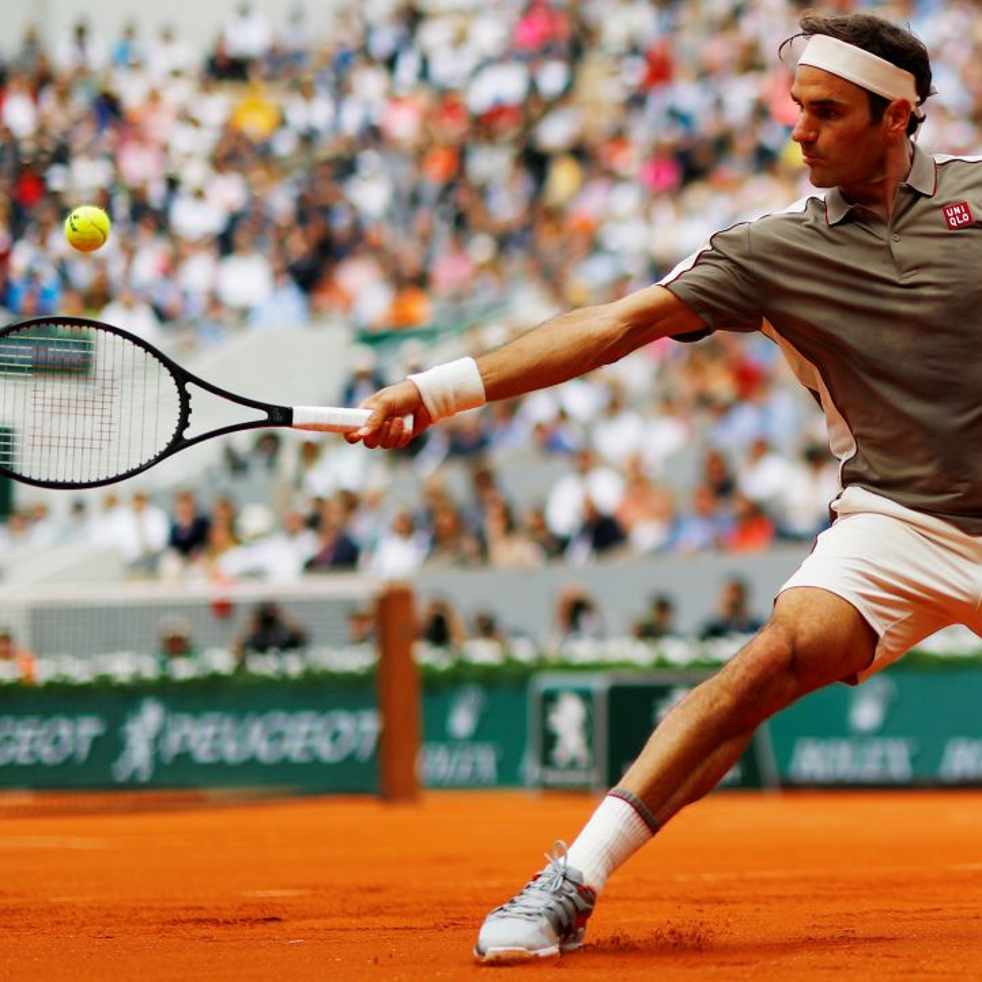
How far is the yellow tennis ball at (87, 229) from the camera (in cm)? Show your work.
Opposite edges: (87, 204), (87, 253)
True size: about 13.9 cm
Size in the image = 253 - 204 = 49 px
Focal length: about 2510 px
Depth = focal length * true size / size in the image = 2510 * 13.9 / 49 = 712.0 cm
